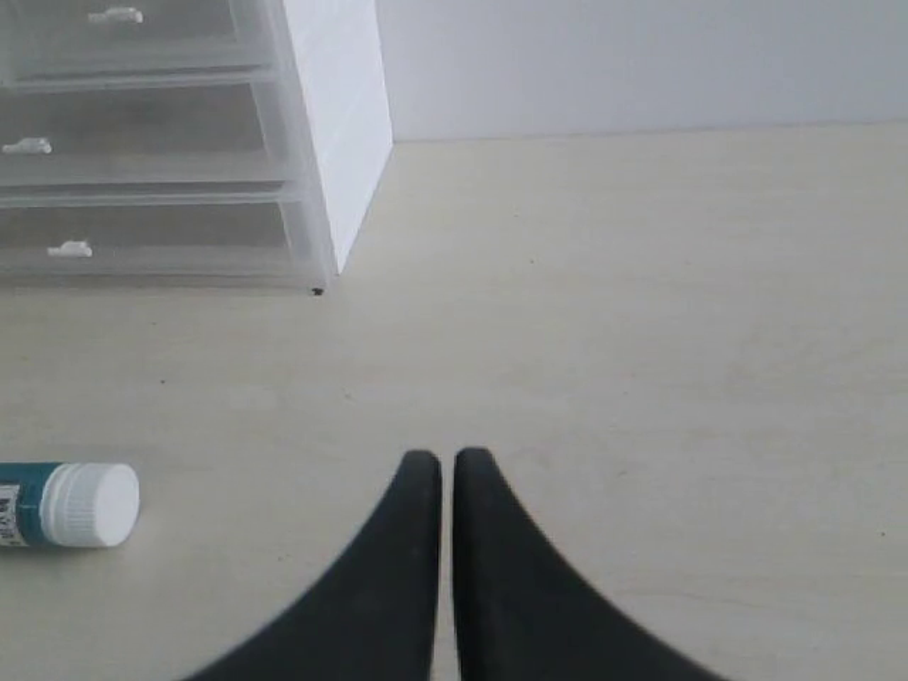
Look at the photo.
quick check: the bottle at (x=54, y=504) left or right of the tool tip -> left
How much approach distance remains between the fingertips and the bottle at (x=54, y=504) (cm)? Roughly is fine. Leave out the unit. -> 17
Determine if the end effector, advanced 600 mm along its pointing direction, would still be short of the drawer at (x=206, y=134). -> no
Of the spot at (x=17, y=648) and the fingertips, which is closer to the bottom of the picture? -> the spot at (x=17, y=648)
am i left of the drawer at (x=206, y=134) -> no
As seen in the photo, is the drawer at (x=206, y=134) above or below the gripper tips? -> above
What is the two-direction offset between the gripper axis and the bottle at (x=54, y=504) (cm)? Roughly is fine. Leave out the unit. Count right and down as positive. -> [-18, 12]
